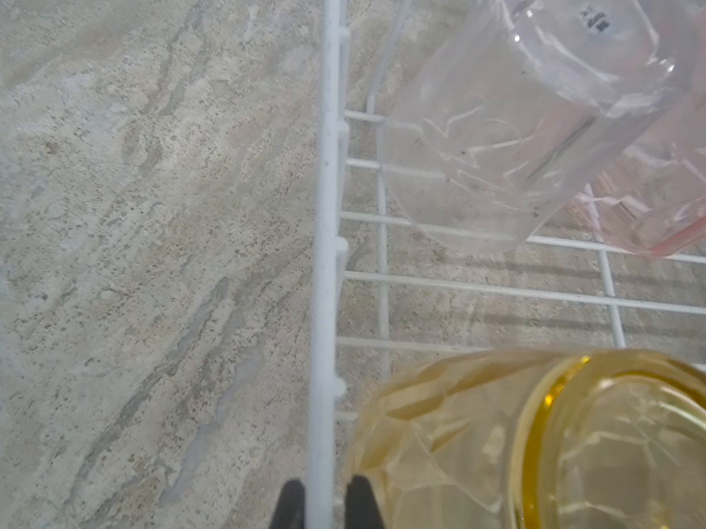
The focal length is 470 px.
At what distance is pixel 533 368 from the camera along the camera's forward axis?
107 mm

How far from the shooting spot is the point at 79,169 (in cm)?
19.7

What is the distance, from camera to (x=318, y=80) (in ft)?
0.810

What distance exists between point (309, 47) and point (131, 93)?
0.097 m

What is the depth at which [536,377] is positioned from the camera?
0.343ft

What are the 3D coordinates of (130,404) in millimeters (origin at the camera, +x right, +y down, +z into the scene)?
(-85, 49, 177)

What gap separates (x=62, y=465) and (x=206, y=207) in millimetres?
106

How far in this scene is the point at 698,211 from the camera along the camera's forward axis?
0.205 metres

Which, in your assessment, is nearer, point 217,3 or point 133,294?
point 133,294

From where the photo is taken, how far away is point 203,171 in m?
0.213

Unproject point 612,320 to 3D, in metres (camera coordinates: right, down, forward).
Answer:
(0.130, 0.026, 0.252)

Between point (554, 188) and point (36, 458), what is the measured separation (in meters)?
0.204

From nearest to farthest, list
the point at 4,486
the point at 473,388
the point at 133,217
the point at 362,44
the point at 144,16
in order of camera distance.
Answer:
the point at 473,388 < the point at 4,486 < the point at 133,217 < the point at 144,16 < the point at 362,44

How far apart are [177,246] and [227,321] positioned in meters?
0.038

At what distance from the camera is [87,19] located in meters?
0.219

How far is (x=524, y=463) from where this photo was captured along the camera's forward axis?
9.5cm

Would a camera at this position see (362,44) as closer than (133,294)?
No

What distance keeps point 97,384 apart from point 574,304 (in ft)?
0.728

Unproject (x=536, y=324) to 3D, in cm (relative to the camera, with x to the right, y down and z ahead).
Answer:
(8.8, 2.7, 23.9)

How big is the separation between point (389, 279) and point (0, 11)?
218mm

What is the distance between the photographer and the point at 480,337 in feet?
0.750

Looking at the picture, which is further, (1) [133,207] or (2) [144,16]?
(2) [144,16]

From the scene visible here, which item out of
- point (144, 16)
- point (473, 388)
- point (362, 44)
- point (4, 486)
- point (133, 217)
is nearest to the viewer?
point (473, 388)
